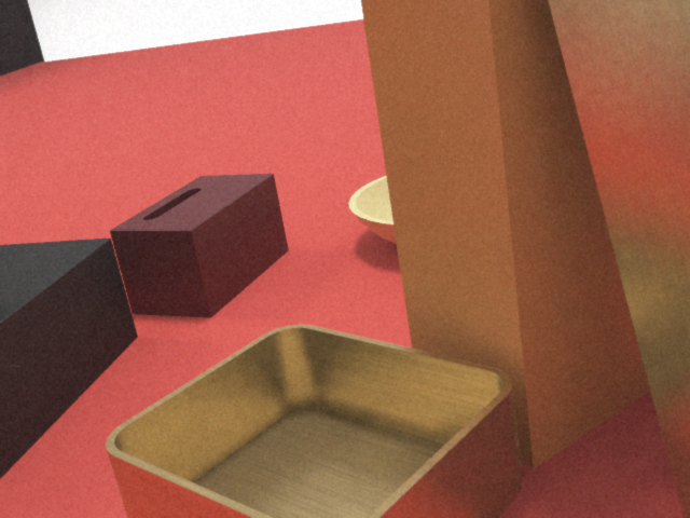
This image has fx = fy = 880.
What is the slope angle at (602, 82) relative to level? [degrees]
90°
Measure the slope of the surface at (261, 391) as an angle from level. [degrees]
90°
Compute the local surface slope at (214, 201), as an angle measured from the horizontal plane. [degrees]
0°
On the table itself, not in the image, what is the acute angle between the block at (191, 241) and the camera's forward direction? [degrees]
27°
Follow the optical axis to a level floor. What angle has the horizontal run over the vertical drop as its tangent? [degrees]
69°
